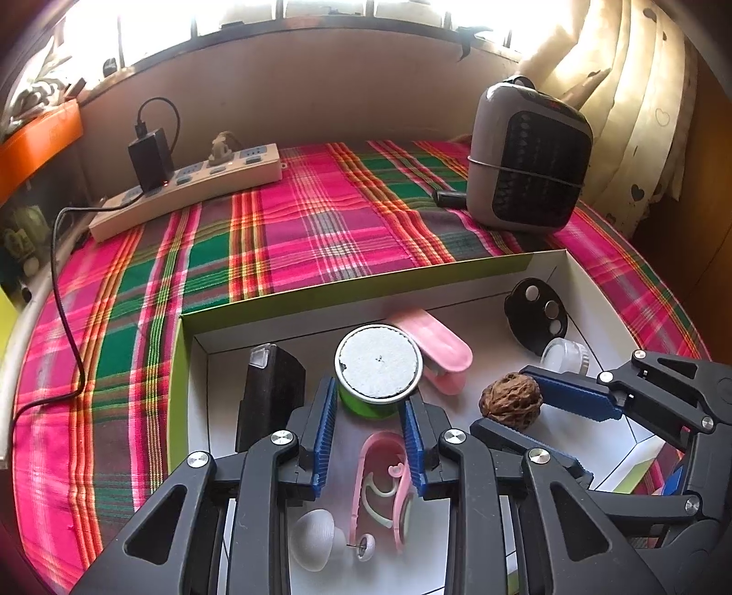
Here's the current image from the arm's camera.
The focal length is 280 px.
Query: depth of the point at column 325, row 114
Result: 36.4 centimetres.
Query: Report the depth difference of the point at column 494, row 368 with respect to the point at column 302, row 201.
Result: -10.3 centimetres.
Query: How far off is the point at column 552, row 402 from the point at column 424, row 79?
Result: 48.9 centimetres.
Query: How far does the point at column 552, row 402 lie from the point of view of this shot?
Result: 11.0 centimetres.
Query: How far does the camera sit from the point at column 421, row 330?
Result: 12.7 centimetres.
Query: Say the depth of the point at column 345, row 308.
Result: 14.0 centimetres.
